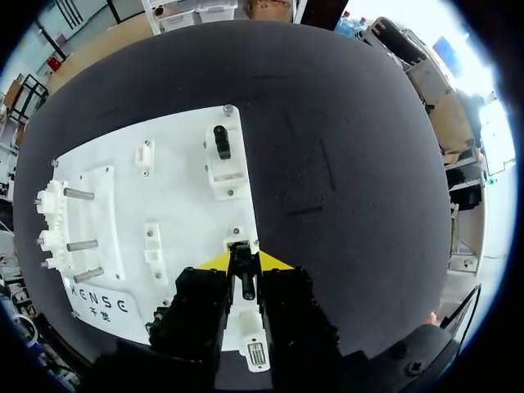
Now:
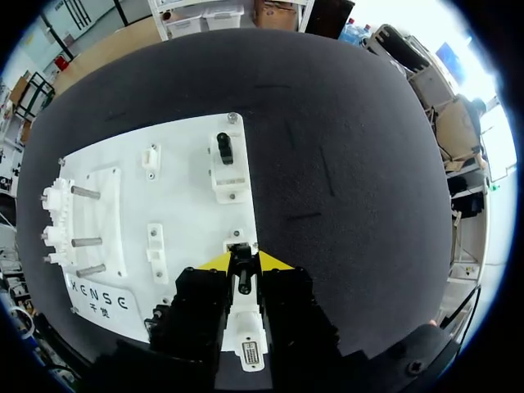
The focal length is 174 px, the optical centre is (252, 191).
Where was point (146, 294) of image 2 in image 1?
[146, 296]
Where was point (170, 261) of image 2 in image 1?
[169, 262]
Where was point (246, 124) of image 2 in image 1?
[242, 116]
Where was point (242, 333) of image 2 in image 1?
[248, 334]
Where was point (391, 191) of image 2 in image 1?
[391, 185]
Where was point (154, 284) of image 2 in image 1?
[153, 286]
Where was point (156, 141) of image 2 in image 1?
[150, 137]
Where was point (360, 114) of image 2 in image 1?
[359, 106]
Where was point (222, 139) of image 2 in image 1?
[219, 132]
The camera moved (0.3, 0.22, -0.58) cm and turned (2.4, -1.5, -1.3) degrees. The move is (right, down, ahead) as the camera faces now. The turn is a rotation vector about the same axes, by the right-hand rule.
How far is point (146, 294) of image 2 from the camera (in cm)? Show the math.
Same point in image 1: (146, 296)
Lens distortion: too large to triangulate
Depth by eye ~ 12.9 cm
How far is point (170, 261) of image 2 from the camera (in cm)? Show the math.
Same point in image 1: (169, 262)
Lens distortion: too large to triangulate
Depth by eye ~ 13.8 cm
